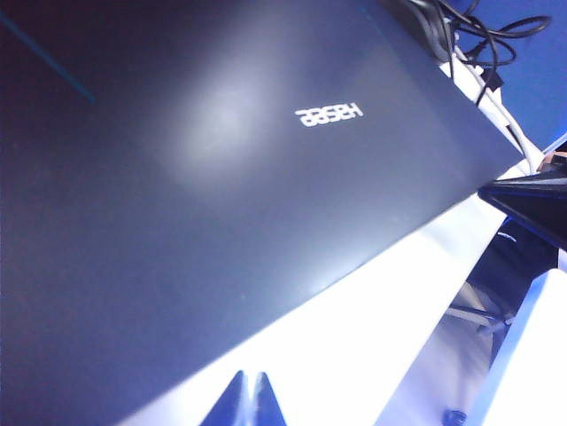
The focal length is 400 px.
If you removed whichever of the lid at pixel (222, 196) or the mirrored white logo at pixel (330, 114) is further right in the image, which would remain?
the lid
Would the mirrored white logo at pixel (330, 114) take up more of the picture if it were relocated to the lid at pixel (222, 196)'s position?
yes
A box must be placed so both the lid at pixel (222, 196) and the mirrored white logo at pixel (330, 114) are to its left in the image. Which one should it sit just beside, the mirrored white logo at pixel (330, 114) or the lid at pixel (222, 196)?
the mirrored white logo
